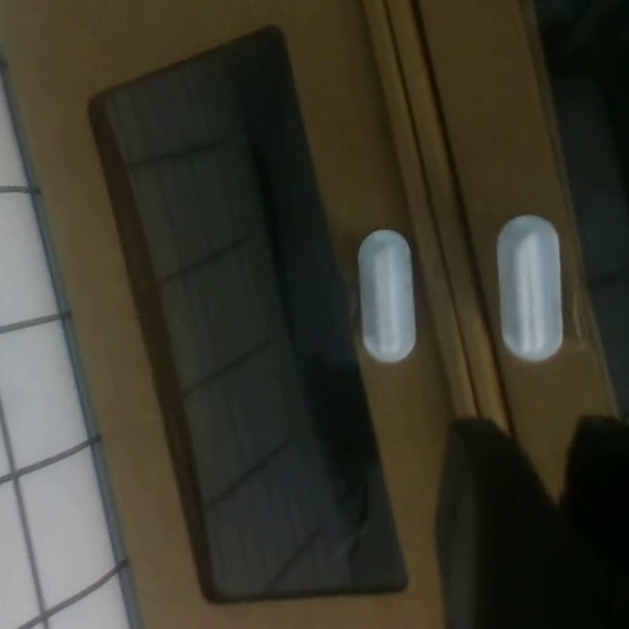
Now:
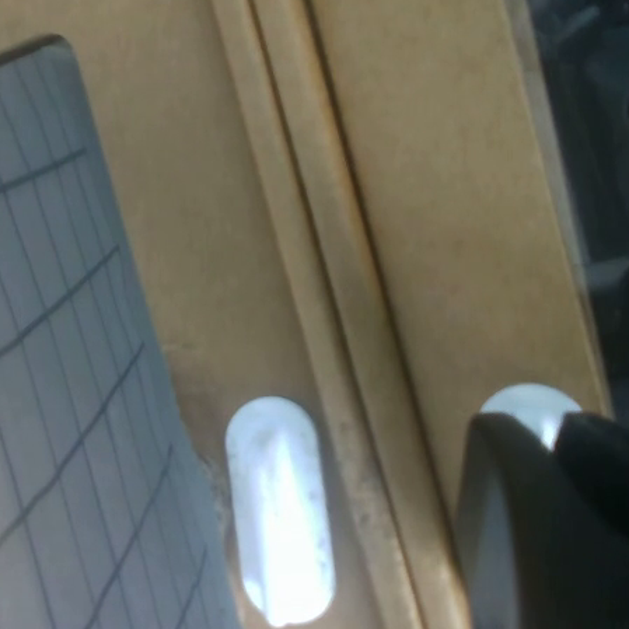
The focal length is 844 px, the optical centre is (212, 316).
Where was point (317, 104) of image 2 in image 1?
[420, 65]
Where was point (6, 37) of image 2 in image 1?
[245, 28]
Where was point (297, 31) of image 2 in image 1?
[411, 26]
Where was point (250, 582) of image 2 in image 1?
[367, 336]
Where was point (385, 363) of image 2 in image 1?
[451, 207]
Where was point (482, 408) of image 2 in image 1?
[502, 229]
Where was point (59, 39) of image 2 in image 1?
[272, 30]
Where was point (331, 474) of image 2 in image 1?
[417, 273]
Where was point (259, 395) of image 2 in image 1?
[378, 229]
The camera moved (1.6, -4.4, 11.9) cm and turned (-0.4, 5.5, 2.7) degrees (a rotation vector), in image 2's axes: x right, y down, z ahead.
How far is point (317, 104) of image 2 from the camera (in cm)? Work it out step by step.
In image 1: (420, 65)
Lens distortion: small
Without the rotation = (420, 65) rotated by (0.4, -5.5, -2.7) degrees = (324, 56)
Shift in y = 56 - 104 = -48 px
Pixels from centre = 56 - 316 = -260 px
Depth = (focal length * move down - pixels from centre * move ahead) / shift = (844 * (-4.4) - (-260) * 11.9) / (-48) = (-3713.6 - (-3094)) / (-48) = -619.6 / (-48) = 12.9 cm
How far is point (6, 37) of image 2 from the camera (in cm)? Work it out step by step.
In image 1: (245, 28)
Lens distortion: small
Without the rotation = (245, 28) rotated by (0.4, -5.5, -2.7) degrees = (150, 22)
Shift in x = 150 - 6 = 144 px
Pixels from centre = 150 - 212 = -62 px
Depth = (focal length * move right - pixels from centre * move ahead) / shift = (844 * 1.6 - (-62) * 11.9) / 144 = (1350.4 - (-737.8)) / 144 = 2088.2 / 144 = 14.5 cm
